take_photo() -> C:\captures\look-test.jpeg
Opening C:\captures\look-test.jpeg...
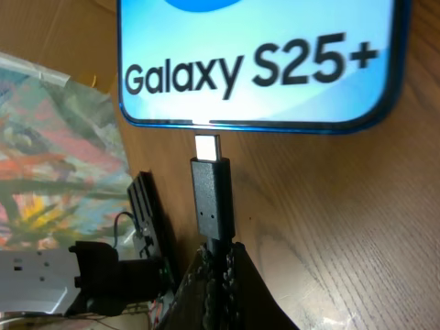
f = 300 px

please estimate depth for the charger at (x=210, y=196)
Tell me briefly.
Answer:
Approximately 8.9 cm.
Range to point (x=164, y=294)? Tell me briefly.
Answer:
Somewhere near 44.2 cm.
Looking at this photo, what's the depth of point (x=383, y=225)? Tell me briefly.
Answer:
About 28.0 cm from the camera.
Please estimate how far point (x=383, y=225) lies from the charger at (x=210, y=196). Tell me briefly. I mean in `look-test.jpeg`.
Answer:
Looks like 25.0 cm.
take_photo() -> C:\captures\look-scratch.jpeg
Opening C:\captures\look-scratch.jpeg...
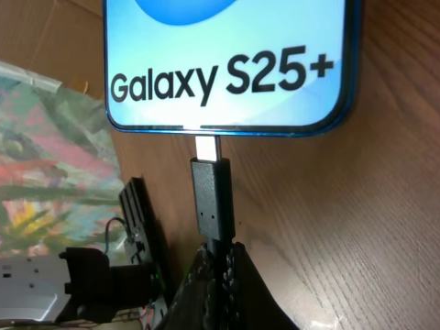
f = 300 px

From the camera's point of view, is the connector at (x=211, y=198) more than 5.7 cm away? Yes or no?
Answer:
yes
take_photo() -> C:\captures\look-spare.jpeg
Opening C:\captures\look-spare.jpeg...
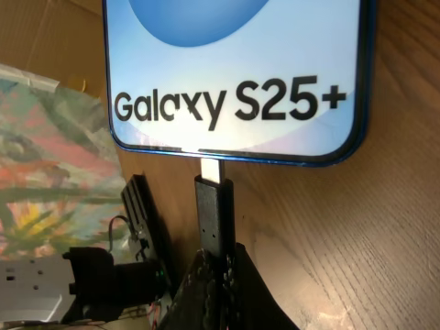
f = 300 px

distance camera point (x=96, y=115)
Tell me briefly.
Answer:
About 89.1 cm.
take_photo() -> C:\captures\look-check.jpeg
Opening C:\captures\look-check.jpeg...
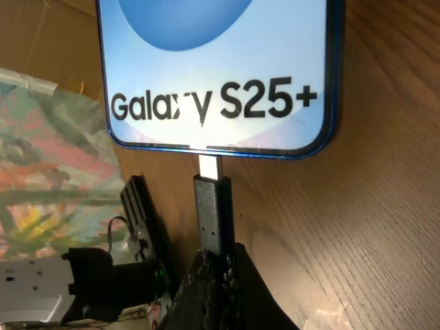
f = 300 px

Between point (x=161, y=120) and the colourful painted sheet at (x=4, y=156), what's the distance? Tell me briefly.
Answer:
Roughly 98.8 cm.
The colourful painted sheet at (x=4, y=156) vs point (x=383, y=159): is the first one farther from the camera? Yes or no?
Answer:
yes
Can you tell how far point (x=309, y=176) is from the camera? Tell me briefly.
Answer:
33.3 cm.
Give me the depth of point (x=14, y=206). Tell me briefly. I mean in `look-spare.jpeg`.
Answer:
Roughly 101.9 cm.
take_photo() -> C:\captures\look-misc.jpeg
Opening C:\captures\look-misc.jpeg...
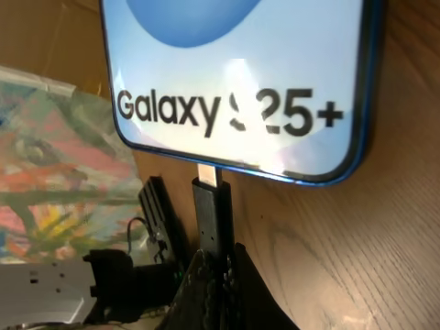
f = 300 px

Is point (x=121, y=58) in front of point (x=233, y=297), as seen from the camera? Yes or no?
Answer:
no
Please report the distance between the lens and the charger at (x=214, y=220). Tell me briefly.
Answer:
Depth: 8.9 cm.
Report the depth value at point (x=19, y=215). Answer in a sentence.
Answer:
That's 104.4 cm.
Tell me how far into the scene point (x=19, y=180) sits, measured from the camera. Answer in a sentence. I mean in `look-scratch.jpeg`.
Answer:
I'd say 95.6 cm.
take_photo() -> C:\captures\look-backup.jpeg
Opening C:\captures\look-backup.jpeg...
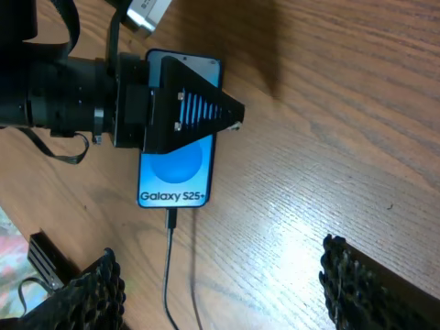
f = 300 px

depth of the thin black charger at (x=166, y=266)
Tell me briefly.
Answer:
38.1 cm, roughly.
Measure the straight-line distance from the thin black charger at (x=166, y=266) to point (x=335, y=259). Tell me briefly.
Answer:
Best guess: 33.1 cm.
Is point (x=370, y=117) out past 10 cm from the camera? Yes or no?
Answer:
yes
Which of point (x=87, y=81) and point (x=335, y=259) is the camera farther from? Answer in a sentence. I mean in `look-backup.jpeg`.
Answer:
The more distant is point (x=87, y=81).
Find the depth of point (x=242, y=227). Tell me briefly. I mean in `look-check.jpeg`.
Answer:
Looks like 39.2 cm.
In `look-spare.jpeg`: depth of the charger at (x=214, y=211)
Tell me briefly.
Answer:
Roughly 8.9 cm.
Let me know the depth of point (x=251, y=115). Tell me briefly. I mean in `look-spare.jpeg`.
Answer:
About 7.2 cm from the camera.
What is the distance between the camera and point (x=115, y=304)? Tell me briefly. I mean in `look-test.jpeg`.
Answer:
Roughly 38.5 cm.
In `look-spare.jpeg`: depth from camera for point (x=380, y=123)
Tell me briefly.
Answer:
Maybe 28.9 cm.
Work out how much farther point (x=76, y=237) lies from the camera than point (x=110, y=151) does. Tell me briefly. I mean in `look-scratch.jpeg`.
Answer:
Estimated 28.0 cm.
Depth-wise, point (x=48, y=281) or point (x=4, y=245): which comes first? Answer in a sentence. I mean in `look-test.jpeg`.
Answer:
It looks like point (x=48, y=281) is nearer.
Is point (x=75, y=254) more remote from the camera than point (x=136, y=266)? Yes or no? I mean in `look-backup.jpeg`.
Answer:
yes
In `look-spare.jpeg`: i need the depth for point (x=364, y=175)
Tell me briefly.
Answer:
About 29.2 cm from the camera.
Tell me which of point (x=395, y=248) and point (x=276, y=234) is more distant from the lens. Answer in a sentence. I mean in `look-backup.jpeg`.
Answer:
Point (x=276, y=234) sits farther back.
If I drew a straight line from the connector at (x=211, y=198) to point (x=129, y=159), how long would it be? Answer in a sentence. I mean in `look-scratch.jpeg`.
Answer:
My estimate is 58.5 cm.
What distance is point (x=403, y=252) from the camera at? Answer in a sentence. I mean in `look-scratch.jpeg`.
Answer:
I'd estimate 26.4 cm.
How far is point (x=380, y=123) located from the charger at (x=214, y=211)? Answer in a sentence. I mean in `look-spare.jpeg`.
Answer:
It's about 25.9 cm.
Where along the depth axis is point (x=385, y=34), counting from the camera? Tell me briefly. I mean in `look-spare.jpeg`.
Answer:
29.6 cm from the camera.
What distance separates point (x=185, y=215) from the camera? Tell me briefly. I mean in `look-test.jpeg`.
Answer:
Maybe 48.9 cm.
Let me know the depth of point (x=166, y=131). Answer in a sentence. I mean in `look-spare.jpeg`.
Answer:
That's 8.8 cm.
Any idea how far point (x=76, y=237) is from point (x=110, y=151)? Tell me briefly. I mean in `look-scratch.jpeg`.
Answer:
roughly 53.0 cm
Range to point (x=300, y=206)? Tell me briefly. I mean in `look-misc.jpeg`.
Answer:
About 34.8 cm.
